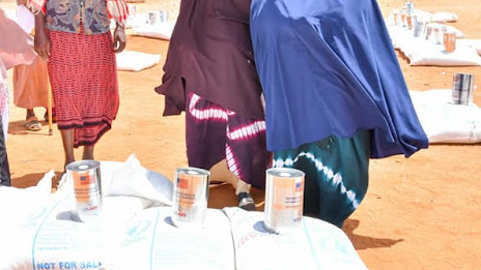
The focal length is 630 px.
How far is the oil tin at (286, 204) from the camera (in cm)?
276.2
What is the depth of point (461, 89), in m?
5.488
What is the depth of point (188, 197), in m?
2.912
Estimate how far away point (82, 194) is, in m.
2.988
